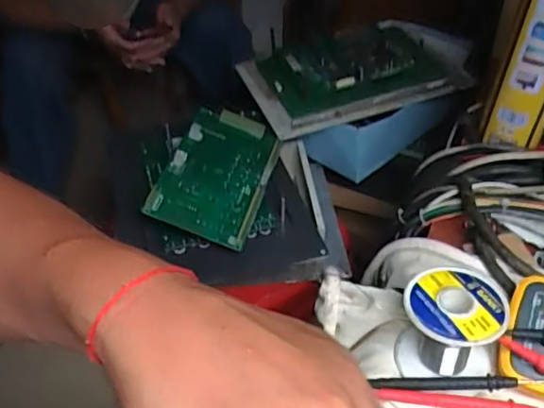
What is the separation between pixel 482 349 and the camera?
41.0cm

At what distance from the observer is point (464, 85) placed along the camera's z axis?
2.646 feet

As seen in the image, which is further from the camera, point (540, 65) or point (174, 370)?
point (540, 65)

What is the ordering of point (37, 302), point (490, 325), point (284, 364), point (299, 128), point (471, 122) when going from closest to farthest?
1. point (284, 364)
2. point (37, 302)
3. point (490, 325)
4. point (471, 122)
5. point (299, 128)

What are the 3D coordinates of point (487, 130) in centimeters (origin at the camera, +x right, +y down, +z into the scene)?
(23.6, -8.0, 62.4)

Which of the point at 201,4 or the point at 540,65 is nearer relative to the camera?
the point at 540,65

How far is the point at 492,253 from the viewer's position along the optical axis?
1.532ft

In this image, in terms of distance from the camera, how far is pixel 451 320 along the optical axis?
361mm

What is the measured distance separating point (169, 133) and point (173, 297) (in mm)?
570

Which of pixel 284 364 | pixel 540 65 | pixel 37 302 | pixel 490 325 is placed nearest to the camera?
pixel 284 364

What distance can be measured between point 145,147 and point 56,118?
1.566ft

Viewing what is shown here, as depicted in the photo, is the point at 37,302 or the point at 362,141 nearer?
the point at 37,302

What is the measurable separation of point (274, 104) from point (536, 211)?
417 millimetres

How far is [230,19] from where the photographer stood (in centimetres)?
120.9

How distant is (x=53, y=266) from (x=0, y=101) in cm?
103.2

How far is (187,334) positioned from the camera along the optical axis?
20.8 centimetres

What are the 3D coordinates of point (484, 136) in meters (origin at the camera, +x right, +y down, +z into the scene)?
(0.233, -0.074, 0.627)

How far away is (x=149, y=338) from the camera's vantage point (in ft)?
0.68

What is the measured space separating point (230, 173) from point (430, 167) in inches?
9.26

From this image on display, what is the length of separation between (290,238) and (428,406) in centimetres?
33.8

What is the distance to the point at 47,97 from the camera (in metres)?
1.15

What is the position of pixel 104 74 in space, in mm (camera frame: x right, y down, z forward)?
(-424, -329, 1442)

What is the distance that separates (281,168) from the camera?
29.93 inches
